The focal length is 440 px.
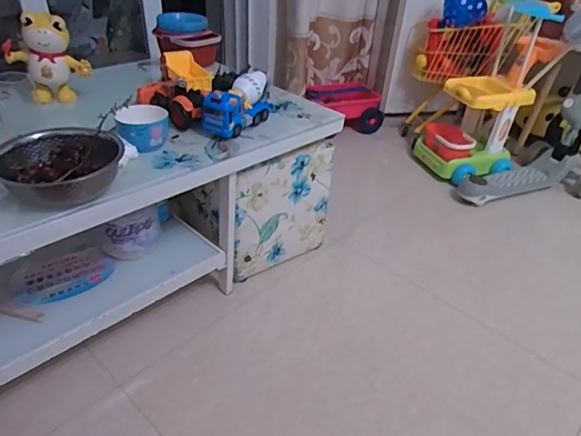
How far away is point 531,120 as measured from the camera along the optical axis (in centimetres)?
210.6

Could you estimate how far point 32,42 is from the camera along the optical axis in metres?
1.039

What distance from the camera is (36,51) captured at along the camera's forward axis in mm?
1058

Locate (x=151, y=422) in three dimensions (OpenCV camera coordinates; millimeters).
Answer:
(-290, 427, 887)

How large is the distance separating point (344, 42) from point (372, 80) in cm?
25.2

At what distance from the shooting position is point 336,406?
0.965 meters

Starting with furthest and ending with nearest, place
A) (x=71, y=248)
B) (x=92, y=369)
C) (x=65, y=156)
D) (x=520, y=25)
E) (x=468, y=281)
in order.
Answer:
(x=520, y=25) > (x=468, y=281) > (x=71, y=248) > (x=92, y=369) > (x=65, y=156)

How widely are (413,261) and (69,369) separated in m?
1.019

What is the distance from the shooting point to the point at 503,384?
104.8 cm

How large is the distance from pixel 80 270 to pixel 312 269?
2.107ft

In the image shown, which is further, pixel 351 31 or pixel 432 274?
pixel 351 31

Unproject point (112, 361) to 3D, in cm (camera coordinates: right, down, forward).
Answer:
(-41.6, 33.5, 99.8)

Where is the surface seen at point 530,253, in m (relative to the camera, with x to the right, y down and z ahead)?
(0.877, 0.133, 1.625)

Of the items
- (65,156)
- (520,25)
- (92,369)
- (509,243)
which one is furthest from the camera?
(520,25)

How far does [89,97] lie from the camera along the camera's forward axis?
122.9cm

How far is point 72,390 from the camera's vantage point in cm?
92.6

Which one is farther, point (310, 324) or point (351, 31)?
point (351, 31)

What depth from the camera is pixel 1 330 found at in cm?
86.3

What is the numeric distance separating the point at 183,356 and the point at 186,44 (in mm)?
950

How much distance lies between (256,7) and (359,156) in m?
0.834

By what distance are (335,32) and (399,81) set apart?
38.1cm

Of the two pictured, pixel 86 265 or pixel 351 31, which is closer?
pixel 86 265

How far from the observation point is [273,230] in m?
1.242
